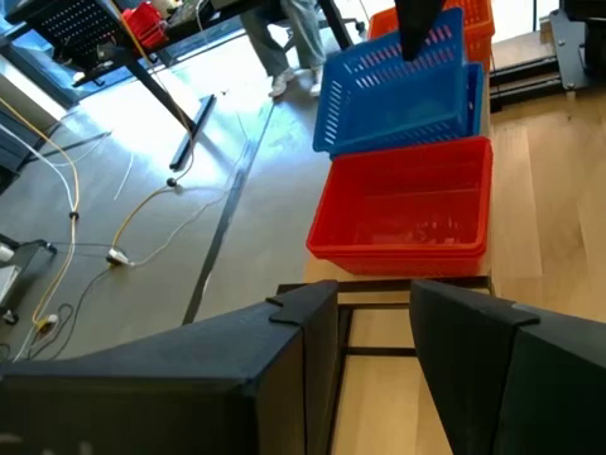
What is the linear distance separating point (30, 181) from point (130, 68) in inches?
92.16

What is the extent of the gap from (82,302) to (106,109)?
2.72 meters

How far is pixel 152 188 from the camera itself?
9.669 feet

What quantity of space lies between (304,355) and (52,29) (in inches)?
103.59

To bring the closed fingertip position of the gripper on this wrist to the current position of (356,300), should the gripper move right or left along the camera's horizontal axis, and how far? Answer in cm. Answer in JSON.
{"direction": "right", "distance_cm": 3.4}

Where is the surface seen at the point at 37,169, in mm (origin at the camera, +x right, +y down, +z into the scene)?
(-2640, -572, 4274)

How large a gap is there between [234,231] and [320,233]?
1845 millimetres

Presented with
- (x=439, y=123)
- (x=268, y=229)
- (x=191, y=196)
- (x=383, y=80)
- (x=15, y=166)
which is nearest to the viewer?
(x=439, y=123)

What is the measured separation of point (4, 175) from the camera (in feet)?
13.92

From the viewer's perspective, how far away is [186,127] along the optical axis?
3.12 metres

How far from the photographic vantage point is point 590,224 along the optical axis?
0.47 metres

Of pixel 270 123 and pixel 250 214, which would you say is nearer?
pixel 250 214

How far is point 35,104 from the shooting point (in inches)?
179.74

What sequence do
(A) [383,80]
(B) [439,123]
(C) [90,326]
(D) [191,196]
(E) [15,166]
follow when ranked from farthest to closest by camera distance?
1. (E) [15,166]
2. (D) [191,196]
3. (C) [90,326]
4. (A) [383,80]
5. (B) [439,123]

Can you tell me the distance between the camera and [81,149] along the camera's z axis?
4066 mm

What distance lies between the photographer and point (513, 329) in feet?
0.19

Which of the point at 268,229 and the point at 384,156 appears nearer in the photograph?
the point at 384,156

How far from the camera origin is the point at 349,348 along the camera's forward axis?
1.755ft

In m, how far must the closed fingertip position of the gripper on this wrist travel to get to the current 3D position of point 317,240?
0.28

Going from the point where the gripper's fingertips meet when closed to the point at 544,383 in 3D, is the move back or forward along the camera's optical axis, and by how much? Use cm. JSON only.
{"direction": "back", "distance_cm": 6.0}

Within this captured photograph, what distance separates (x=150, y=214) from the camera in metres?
2.74

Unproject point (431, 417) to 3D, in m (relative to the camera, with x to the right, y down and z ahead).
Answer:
(0.141, 0.209, 0.435)

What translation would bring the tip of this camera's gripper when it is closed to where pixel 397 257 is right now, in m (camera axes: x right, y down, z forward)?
(0.058, 0.004, 0.221)

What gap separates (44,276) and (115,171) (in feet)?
3.16

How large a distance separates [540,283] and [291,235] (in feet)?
5.04

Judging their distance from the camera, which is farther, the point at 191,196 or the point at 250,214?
the point at 191,196

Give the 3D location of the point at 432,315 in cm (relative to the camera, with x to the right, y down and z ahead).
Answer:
(2.8, 1.9, 8.7)
